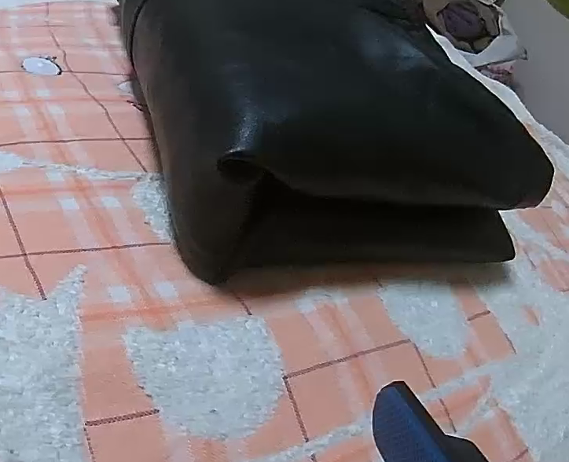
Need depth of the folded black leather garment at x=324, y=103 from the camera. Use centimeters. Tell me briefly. Somewhere near 17.9 cm.
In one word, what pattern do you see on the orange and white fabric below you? Plaid
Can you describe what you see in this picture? A folded black leather item rests on an orange and white plaid cover with fluffy white patches, with a dark gripper tip at the bottom and some bundled fabric in the background.
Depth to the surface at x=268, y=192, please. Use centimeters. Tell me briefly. Approximately 17.9 cm.
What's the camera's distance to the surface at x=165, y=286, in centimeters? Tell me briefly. 18.6 cm, roughly.
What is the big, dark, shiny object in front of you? A folded black leather item
